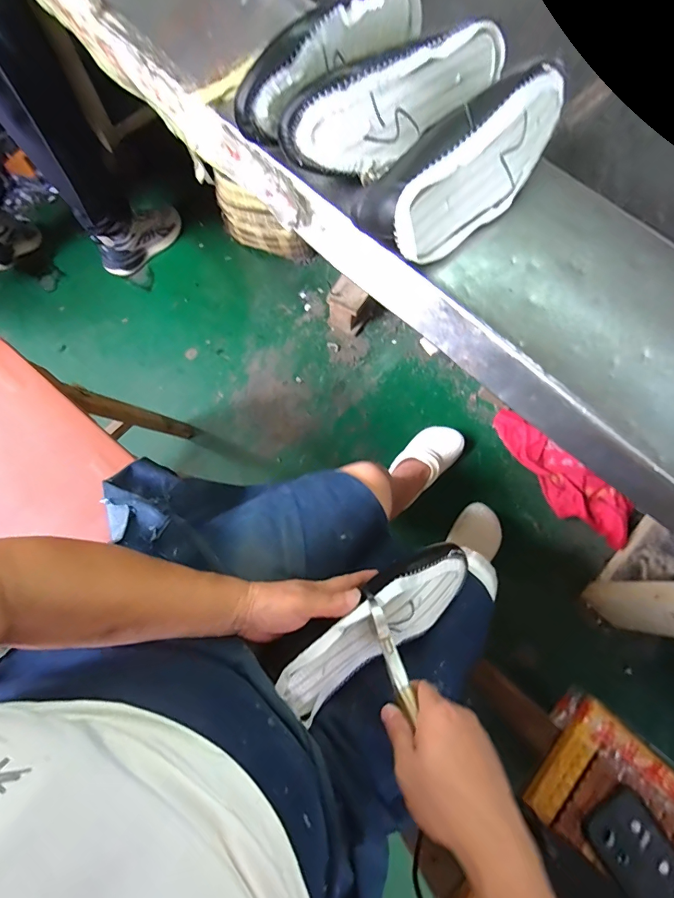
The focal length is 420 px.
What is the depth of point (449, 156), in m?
0.372
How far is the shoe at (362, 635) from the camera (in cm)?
43.6
